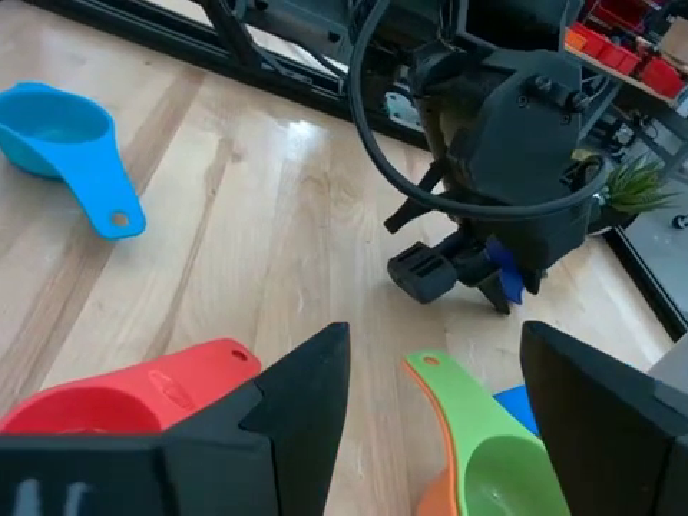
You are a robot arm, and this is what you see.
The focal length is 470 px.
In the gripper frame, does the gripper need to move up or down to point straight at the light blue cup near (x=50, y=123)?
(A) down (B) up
(B) up
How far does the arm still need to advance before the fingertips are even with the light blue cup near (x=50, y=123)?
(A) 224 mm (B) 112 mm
(A) 224 mm
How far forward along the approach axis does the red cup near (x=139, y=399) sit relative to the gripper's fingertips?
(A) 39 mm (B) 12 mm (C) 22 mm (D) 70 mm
(D) 70 mm
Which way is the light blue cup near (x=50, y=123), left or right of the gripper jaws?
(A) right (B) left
(B) left
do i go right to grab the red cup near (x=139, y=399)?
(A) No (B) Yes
(A) No
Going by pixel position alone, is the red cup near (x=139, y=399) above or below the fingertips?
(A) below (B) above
(A) below
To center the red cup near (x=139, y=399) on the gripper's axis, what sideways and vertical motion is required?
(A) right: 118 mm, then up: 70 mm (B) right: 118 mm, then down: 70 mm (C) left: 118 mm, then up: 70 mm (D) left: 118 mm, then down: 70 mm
(D) left: 118 mm, then down: 70 mm
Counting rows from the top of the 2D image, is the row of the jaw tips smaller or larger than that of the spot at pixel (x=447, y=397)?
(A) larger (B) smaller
(B) smaller
